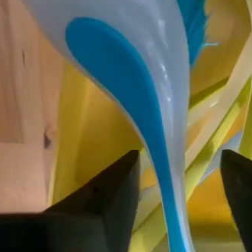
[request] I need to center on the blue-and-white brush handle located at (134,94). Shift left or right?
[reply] left
